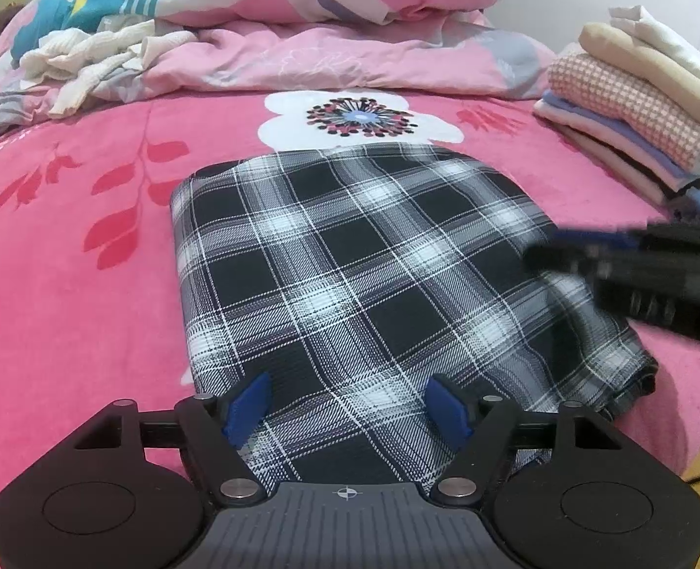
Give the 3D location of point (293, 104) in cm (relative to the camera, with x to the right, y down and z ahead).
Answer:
(-6.9, -22.3, 41.1)

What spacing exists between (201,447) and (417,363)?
104 mm

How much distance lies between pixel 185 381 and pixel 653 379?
24.6 cm

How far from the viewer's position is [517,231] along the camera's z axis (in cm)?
19.8

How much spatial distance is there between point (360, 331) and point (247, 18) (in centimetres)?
61.6

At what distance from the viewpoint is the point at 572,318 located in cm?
16.6

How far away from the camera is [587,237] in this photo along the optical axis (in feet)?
0.532

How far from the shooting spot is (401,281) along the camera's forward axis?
0.589 ft

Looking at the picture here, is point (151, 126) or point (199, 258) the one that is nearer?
point (199, 258)

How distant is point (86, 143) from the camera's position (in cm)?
33.9

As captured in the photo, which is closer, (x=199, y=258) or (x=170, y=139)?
(x=199, y=258)

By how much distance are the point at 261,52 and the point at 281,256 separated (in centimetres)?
41.4

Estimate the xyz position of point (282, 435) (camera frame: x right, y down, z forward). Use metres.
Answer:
(-0.025, 0.057, 0.128)

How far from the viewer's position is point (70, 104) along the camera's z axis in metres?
0.382

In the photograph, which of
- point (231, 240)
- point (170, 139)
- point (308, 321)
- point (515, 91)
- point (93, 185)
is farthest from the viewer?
point (515, 91)

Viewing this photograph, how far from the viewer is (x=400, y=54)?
47.7 centimetres

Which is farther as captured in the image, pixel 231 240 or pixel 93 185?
pixel 93 185

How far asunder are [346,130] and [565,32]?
1.578 metres

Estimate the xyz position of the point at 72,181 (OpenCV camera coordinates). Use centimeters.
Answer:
(-28.2, -10.5, 28.2)

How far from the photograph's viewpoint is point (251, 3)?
462 mm

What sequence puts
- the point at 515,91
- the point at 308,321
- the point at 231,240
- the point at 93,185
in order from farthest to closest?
the point at 515,91 > the point at 93,185 > the point at 231,240 > the point at 308,321

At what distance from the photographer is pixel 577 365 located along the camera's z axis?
0.152 m

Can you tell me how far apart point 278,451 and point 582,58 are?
1.928ft
